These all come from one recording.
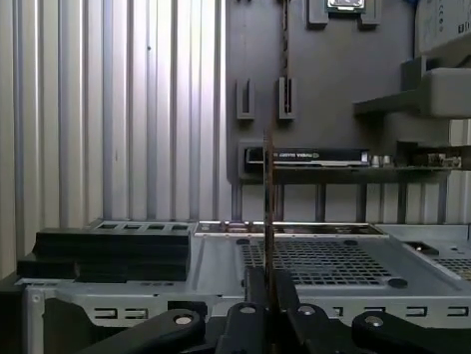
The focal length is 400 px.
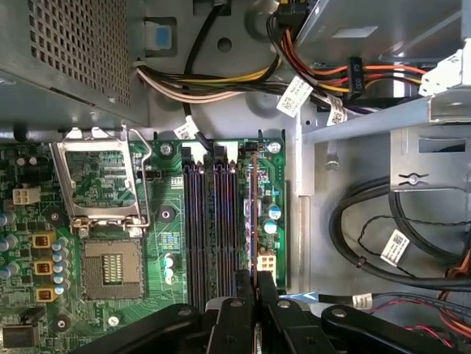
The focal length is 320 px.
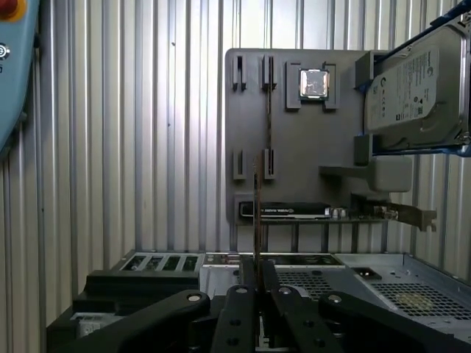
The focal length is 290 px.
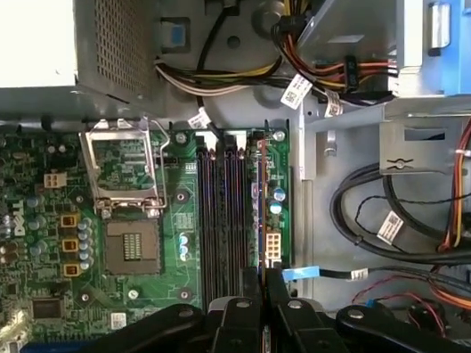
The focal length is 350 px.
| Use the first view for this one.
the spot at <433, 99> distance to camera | 221 mm |
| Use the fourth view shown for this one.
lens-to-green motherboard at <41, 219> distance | 261 mm |
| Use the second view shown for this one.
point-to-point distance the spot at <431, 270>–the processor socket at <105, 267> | 236 mm |
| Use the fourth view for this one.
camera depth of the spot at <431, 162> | 219 mm |
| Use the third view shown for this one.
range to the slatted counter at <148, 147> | 354 mm |
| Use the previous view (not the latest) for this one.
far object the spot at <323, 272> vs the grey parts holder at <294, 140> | The grey parts holder at <294, 140> |
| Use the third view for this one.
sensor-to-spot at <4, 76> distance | 306 mm |
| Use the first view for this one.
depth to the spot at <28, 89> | 348 mm |
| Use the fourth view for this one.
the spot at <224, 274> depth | 263 mm |
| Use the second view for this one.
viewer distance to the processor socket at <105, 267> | 216 mm |
